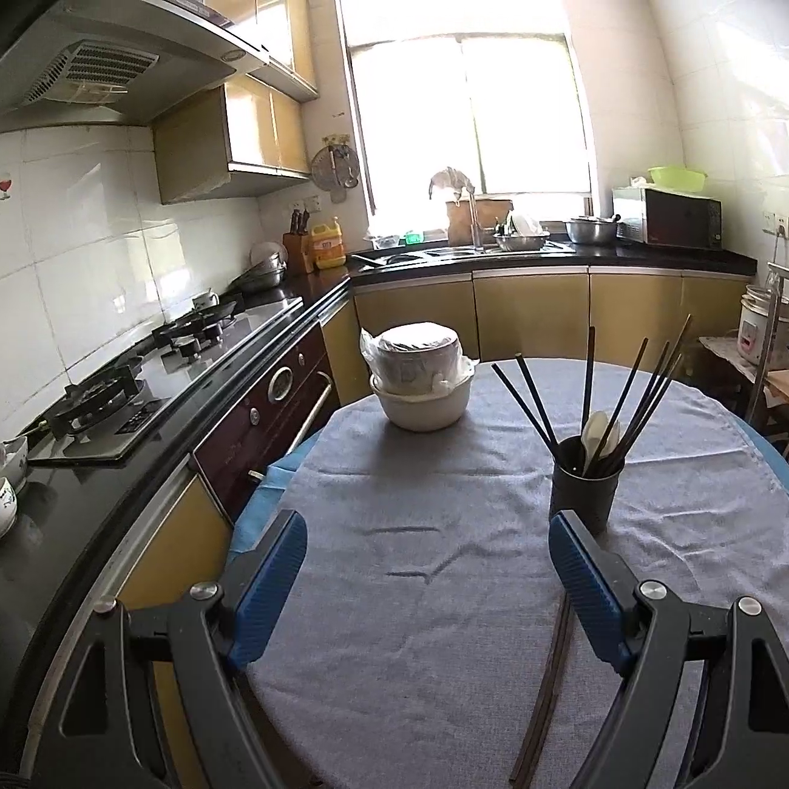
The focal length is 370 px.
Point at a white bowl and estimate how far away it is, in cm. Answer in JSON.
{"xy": [413, 412], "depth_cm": 60.4}
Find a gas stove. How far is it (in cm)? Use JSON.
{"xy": [103, 414], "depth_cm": 47.5}
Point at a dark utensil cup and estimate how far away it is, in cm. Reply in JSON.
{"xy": [589, 497], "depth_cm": 35.7}
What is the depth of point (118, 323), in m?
0.780
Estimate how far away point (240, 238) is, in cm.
142.0
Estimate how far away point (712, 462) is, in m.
0.449
